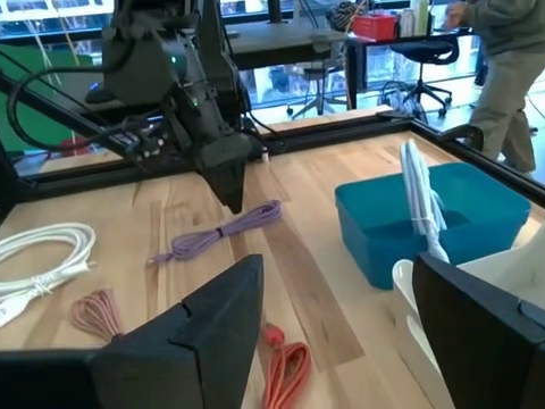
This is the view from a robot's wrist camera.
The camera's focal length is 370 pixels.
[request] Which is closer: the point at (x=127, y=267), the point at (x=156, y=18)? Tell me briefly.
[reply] The point at (x=156, y=18).
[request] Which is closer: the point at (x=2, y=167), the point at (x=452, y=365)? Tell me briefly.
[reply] The point at (x=452, y=365).
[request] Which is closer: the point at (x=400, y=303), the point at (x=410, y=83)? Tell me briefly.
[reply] The point at (x=400, y=303).
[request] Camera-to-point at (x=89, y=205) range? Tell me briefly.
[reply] Estimated at 61 centimeters.
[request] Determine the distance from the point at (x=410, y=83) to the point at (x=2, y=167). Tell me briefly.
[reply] Close to 365 centimeters.
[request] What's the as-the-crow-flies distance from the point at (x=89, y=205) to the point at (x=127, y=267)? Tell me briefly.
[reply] It's about 21 centimeters.
